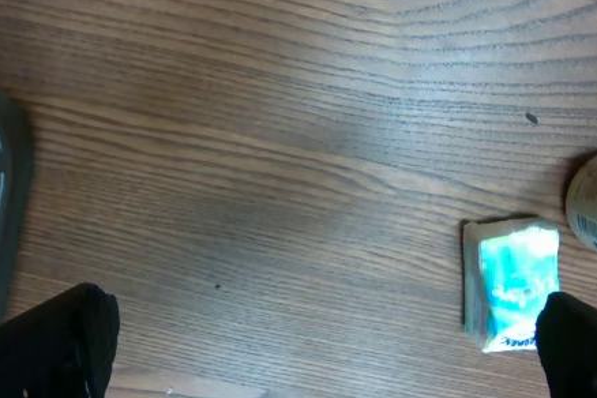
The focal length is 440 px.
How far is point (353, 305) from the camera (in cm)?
28.2
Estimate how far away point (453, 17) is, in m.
0.257
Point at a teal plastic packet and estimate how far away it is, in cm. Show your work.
Pixel: (509, 247)
Endpoints: (510, 220), (512, 349)
Apparent size = √((512 − 510)² + (349 − 220)²) = 129 px
Physical size ≈ 7.5 cm
Depth = focal length × physical size / apparent size = 440 × 7.5 / 129 = 25.6 cm
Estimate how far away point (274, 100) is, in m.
0.261
